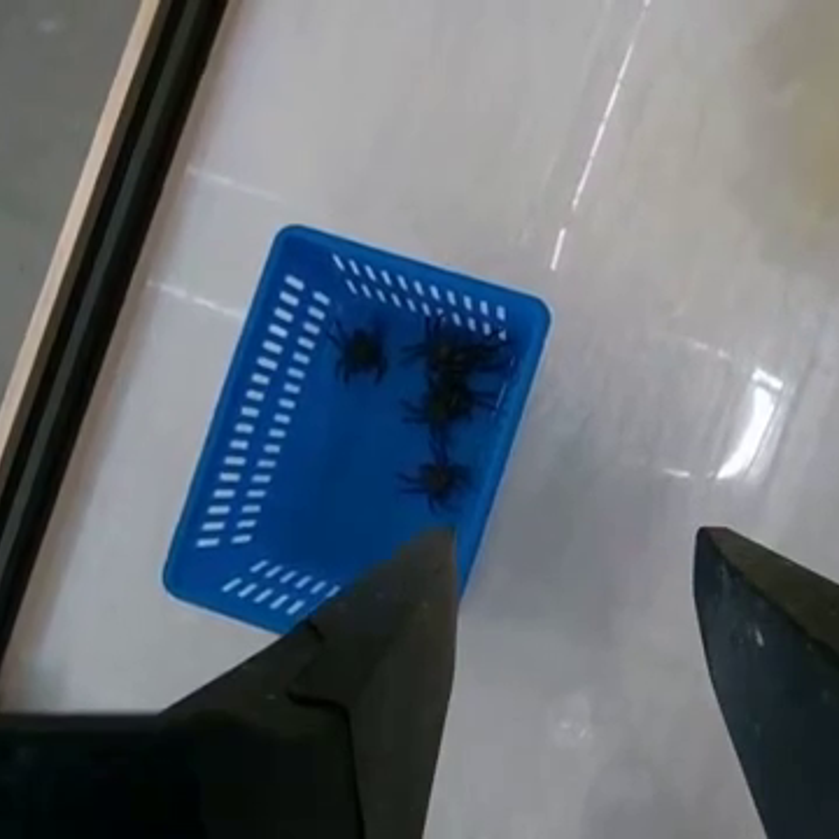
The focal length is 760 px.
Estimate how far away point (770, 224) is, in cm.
33.9
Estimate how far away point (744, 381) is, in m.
0.34
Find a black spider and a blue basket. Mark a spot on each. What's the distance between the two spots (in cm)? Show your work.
Black spider: pixel (460, 353), depth ≈ 33.7 cm
Blue basket: pixel (299, 511), depth ≈ 34.3 cm
Gap across the image ≈ 10.2 cm
Depth gap = 34.3 - 33.7 = 0.6 cm
Distance = √(gap across the image² + depth gap²) = √(10.2² + 0.6²) = 10.2 cm
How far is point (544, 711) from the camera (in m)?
0.34
